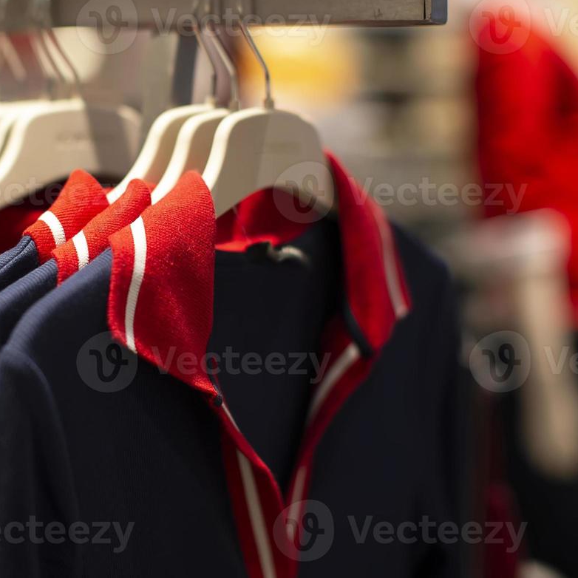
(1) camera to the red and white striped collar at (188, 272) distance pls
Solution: roughly 1.04 metres
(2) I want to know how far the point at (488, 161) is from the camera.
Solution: roughly 2.11 metres
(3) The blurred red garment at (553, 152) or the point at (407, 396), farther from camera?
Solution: the blurred red garment at (553, 152)
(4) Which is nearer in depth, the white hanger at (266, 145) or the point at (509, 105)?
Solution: the white hanger at (266, 145)
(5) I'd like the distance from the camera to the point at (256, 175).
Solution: roughly 1.14 metres
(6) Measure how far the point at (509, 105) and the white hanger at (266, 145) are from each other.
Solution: roughly 1.01 metres
